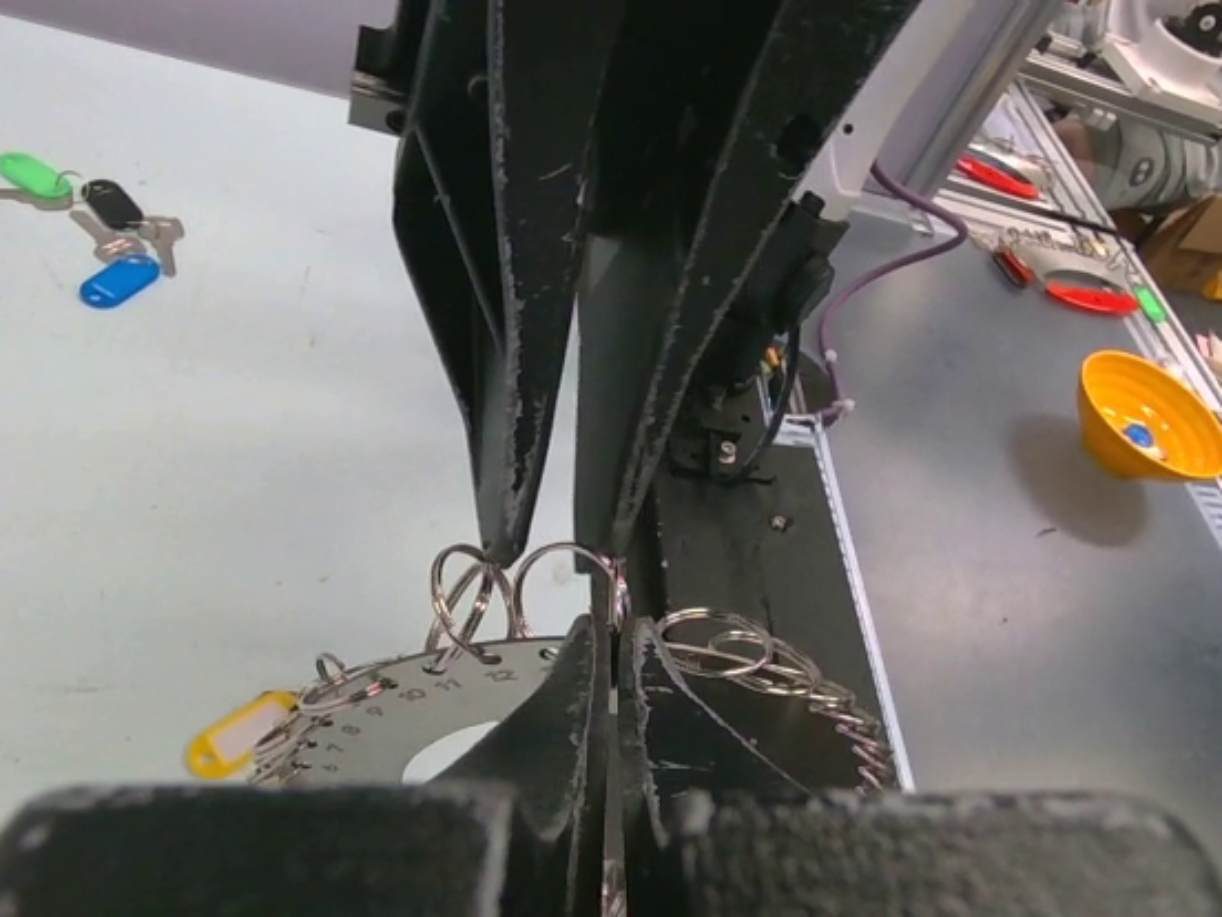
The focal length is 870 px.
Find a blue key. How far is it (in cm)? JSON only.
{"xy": [127, 275], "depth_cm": 49.3}
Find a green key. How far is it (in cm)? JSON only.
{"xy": [25, 171], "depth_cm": 51.9}
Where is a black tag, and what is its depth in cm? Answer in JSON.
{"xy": [109, 200], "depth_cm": 52.2}
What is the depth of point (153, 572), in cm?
39.8
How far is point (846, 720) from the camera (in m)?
0.176
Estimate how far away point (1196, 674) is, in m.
0.568
